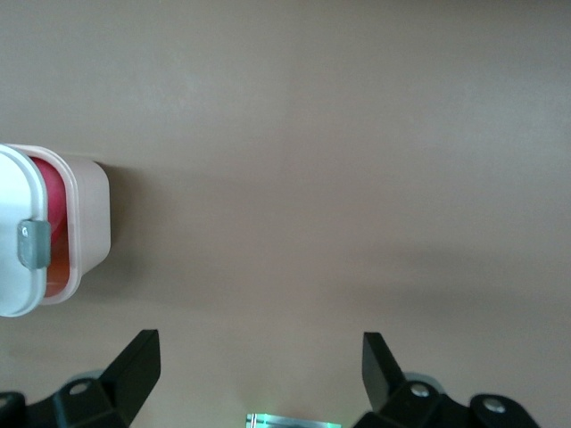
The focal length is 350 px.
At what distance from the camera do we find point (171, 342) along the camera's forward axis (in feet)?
2.20

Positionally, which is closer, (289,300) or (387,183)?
(387,183)

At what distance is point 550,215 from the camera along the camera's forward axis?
0.59m

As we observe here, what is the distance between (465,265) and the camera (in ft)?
2.02

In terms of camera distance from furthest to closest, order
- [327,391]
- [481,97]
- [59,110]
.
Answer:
[327,391] → [59,110] → [481,97]

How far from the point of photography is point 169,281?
0.65m

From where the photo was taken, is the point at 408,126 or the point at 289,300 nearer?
the point at 408,126

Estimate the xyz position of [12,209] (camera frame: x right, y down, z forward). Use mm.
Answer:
(-364, -7, 452)

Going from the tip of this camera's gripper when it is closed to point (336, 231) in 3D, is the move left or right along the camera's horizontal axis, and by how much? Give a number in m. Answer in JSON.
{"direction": "right", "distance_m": 0.098}

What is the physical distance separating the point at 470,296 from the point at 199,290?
19.68 inches

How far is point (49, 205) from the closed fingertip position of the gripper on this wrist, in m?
0.44

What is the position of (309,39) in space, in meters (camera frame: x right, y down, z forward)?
(0.035, -0.289, 0.565)

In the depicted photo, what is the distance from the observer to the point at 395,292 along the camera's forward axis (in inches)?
24.80

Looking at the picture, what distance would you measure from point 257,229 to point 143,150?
0.25 meters

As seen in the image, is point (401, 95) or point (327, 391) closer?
point (401, 95)

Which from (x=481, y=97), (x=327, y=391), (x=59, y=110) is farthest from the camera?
(x=327, y=391)

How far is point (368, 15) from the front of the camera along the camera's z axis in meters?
0.55

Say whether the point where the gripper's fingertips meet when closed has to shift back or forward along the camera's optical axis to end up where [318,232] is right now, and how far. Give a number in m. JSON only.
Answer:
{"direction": "forward", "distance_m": 0.455}

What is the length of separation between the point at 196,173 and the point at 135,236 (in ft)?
0.55

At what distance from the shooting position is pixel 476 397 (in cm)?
10.8

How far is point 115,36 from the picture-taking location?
579mm

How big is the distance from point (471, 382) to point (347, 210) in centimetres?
41.2

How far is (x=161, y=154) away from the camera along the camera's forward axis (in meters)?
0.61

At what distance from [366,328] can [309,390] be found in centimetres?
17.2

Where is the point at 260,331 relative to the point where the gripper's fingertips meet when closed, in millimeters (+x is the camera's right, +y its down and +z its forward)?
(-42, 161, 494)

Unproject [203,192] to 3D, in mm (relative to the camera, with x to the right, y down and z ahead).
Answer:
(-150, -42, 617)

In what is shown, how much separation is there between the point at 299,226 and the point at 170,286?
0.27 metres
